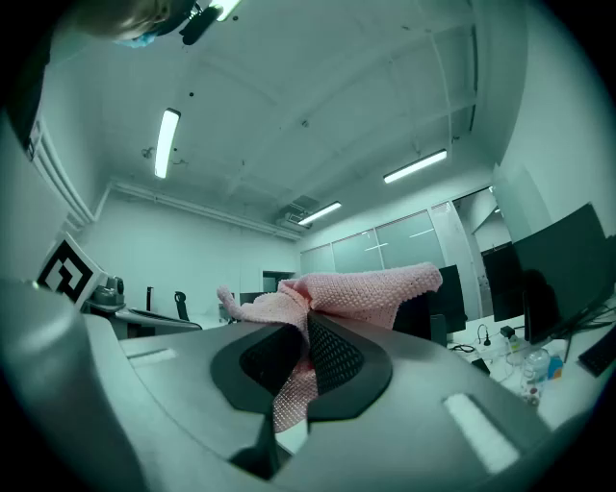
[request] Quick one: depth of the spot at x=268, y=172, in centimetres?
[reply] about 280.4 centimetres
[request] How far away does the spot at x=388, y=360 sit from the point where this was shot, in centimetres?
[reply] about 4.2 centimetres
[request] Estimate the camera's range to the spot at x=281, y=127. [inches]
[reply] about 68.1 inches
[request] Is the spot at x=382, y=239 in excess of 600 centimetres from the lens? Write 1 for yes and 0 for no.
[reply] 0
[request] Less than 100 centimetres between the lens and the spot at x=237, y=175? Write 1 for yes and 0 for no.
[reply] 0
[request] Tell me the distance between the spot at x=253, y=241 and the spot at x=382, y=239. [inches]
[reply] about 121.7 inches
